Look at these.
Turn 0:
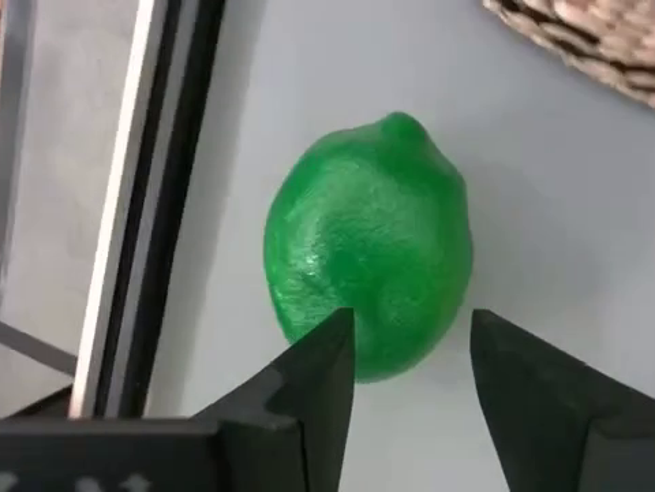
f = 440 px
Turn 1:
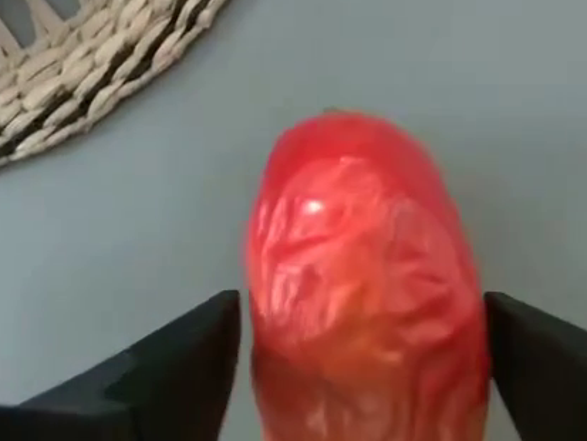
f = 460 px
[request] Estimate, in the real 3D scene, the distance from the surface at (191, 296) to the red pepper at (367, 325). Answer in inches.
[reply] Approximately 3.0 in
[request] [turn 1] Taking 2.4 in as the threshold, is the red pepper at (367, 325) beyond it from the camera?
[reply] Yes
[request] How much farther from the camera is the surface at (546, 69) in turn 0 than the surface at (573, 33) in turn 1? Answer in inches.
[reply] 0.8 in
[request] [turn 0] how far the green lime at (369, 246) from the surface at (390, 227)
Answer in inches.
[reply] Approximately 0.3 in
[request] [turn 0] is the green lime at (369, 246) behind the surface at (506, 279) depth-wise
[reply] No
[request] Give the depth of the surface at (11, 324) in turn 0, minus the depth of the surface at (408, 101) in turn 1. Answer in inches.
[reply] 51.6 in
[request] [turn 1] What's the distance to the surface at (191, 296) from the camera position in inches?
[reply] Approximately 5.8 in
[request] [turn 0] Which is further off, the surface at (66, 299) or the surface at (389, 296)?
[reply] The surface at (66, 299)
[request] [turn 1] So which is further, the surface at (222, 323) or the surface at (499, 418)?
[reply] The surface at (499, 418)
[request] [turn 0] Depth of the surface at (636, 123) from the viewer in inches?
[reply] Approximately 5.5 in
